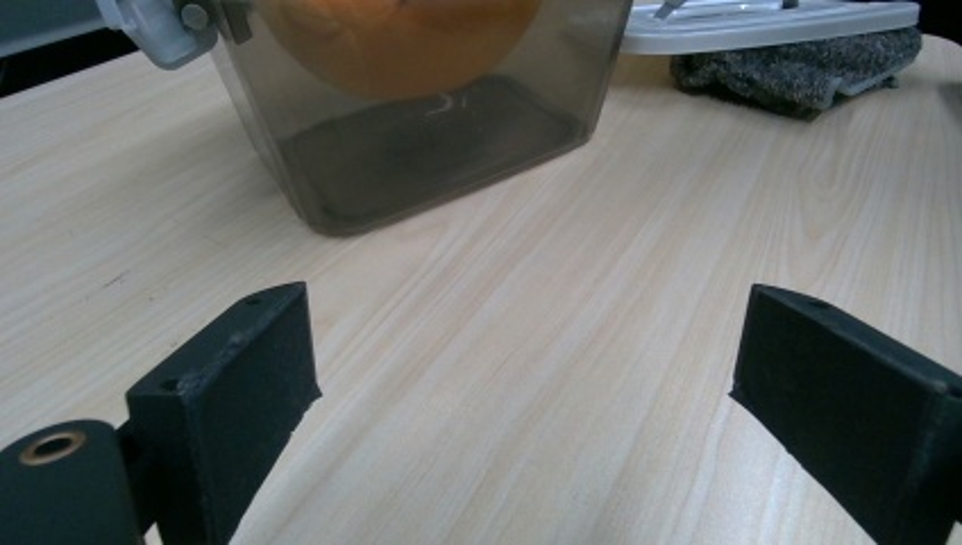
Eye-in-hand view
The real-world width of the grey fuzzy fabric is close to 5.1 cm.
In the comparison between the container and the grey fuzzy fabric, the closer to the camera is the container.
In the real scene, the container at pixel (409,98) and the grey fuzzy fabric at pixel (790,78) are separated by 26.7 cm, point to point.
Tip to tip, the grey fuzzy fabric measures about 14.7 cm.
